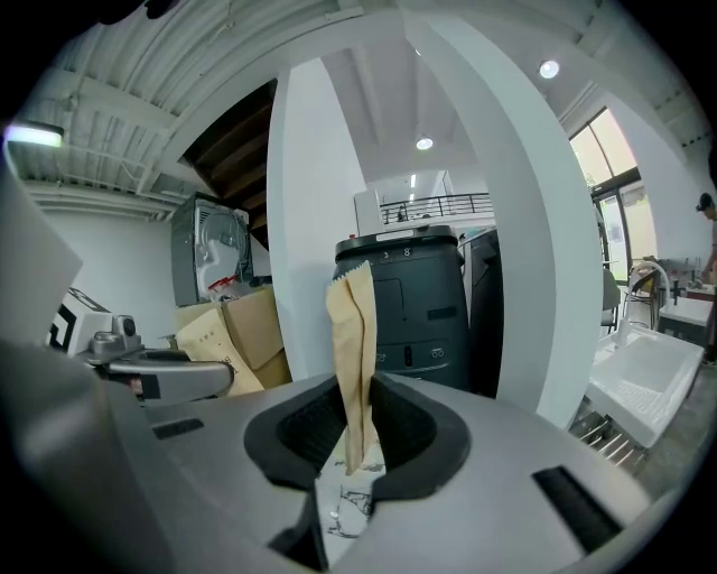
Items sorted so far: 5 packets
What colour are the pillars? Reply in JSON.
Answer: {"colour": "white"}
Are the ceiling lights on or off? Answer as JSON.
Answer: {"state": "on"}
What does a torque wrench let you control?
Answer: How tightly a fastener is turned
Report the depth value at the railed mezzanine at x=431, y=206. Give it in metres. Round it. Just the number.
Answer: 5.0
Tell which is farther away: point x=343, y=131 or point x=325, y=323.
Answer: point x=343, y=131
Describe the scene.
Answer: A wide fisheye view looks along a gripper's jaws in a bright, white-walled space with a high ceiling. Ahead stands a large dark bin between white pillars, with cardboard and another gripper to the left. A white sink is on the right, and a person is partly visible at the far right edge.
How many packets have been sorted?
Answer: 5 packets have been sorted so far.
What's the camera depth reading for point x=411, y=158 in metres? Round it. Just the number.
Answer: 4.4
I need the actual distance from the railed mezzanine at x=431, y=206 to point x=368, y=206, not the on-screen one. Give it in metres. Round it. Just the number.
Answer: 4.3
